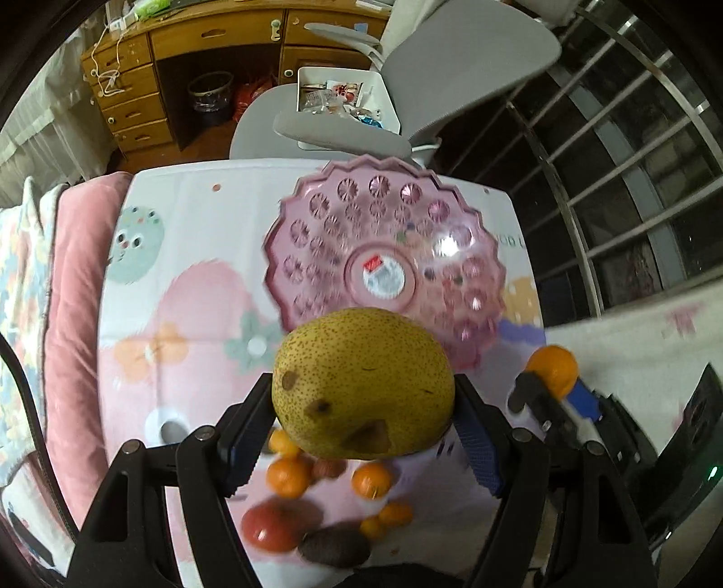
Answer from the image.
<question>From where this photo was taken, how far away is the spot at pixel (393, 490)?
(a) 15.0 cm (b) 28.4 cm</question>
<answer>b</answer>
<question>What is the distance between the camera and the spot at pixel (267, 383)?
(a) 6.5 cm (b) 10.6 cm</question>
<answer>b</answer>
<question>Compute the depth of the spot at pixel (167, 416) in camera coordinates.
(a) 24.4 cm (b) 16.8 cm (c) 35.4 cm</question>
<answer>a</answer>
<question>Between the spot at pixel (502, 284) and the spot at pixel (376, 387), what's closest to the camera?
(a) the spot at pixel (502, 284) (b) the spot at pixel (376, 387)</question>
<answer>b</answer>
<question>For this photo, is the spot at pixel (247, 295) or the spot at pixel (558, 324) closer to the camera?
(a) the spot at pixel (247, 295) (b) the spot at pixel (558, 324)</question>
<answer>a</answer>
